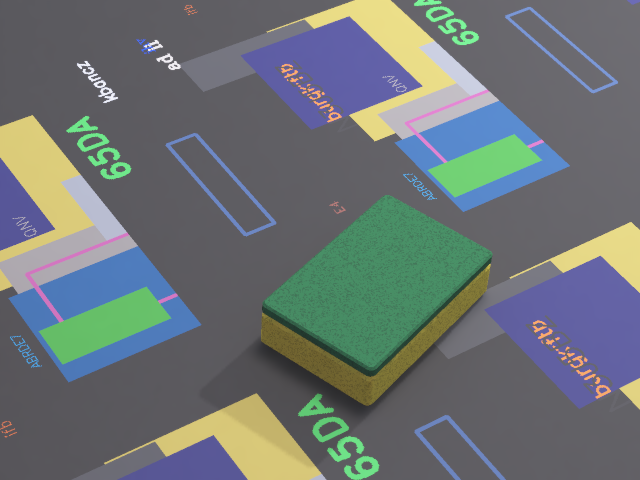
**How distant is the sponge at (x=375, y=298) from pixel (x=422, y=237)? No need to be exact.**
2 inches

**please estimate depth for the sponge at (x=375, y=298)
No need to be exact.**
30 inches

**Which one is less deep in the scene, pixel (x=181, y=81) or pixel (x=421, y=265)?**
pixel (x=421, y=265)

**What distance is there between pixel (x=329, y=153) and pixel (x=181, y=81)? No need to be exact.**
4 inches

